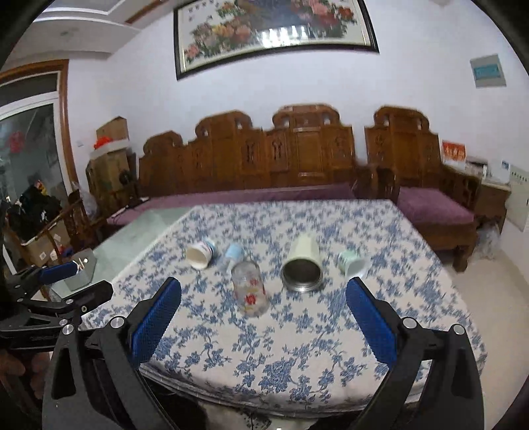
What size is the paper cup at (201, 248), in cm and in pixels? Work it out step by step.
Actual span ~ 9.7 cm
Edges: (191, 267), (207, 238)
Apparent span = sqrt((207 - 191)**2 + (267 - 238)**2) = 33 px
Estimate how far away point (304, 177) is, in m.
1.484
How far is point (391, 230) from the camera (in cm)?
59.3
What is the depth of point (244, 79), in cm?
137.4
